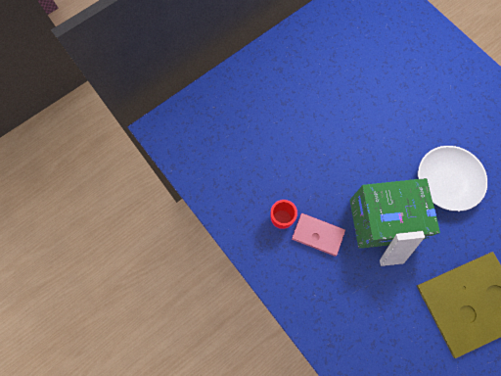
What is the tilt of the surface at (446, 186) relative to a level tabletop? ~0°
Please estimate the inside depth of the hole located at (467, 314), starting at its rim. ~0.6 cm
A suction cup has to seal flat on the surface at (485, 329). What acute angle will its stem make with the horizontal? ~90°
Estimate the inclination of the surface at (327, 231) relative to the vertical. ~90°
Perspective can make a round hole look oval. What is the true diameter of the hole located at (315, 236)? ~1.7 cm
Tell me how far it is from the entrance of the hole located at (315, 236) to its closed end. ~0.8 cm
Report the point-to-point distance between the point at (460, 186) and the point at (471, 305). ~25.1 cm
